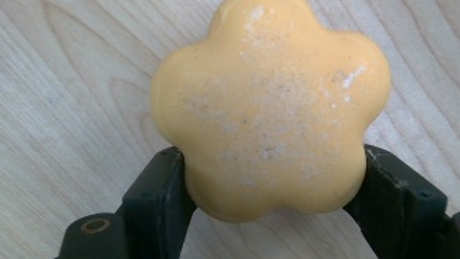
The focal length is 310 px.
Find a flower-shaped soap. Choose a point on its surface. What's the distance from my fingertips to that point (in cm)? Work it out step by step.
Where the fingertips would meet: pixel (278, 175), depth ≈ 11.2 cm
Flower-shaped soap: pixel (270, 94), depth ≈ 6.8 cm
Forward = object depth - fingertip depth = 6.8 - 11.2 = -4.4 cm
Right of the fingertips ≈ -0.5 cm
Down from the fingertips ≈ -2.0 cm
Total distance = √(forward² + right² + down²) = √((-4.4)² + (-0.5)² + (-2.0)²) = 4.9 cm
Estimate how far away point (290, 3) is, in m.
0.067
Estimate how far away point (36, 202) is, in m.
0.116
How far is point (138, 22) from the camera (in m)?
0.103
